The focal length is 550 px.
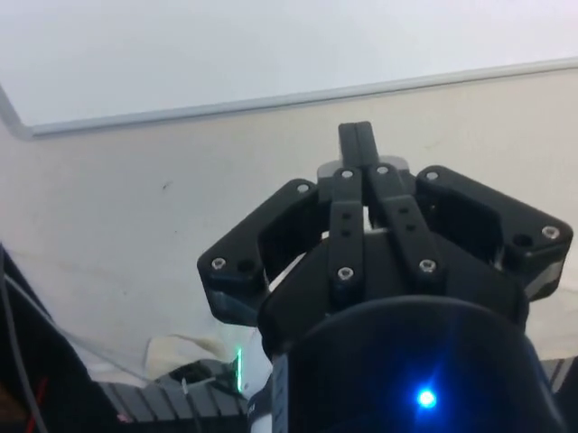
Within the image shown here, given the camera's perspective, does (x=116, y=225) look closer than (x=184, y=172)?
No

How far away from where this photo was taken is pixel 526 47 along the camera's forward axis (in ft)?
1.66

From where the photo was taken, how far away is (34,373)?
1.10 metres

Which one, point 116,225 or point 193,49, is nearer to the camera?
point 193,49

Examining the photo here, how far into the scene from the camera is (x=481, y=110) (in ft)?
1.82

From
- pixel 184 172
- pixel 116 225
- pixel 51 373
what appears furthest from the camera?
pixel 51 373

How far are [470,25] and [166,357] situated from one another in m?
0.64

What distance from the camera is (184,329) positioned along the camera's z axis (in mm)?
831

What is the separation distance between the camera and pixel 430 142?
0.58m

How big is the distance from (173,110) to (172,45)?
0.07 m

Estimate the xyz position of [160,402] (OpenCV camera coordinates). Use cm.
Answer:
(-23.7, 32.2, 100.6)

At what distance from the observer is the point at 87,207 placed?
0.65m

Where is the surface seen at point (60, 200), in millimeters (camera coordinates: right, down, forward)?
(-265, -29, 637)

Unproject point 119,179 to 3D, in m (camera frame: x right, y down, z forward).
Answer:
(-0.191, -0.052, 0.616)

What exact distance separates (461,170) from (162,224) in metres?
0.35

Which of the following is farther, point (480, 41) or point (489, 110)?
point (489, 110)

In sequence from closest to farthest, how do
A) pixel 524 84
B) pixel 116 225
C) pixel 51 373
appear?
pixel 524 84 → pixel 116 225 → pixel 51 373

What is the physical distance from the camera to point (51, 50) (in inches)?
19.68

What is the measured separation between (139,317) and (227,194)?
0.29 metres

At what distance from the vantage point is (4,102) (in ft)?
1.77

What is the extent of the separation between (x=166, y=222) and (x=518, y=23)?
43.1 centimetres

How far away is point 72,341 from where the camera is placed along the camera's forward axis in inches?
33.32

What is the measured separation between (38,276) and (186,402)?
40.0cm
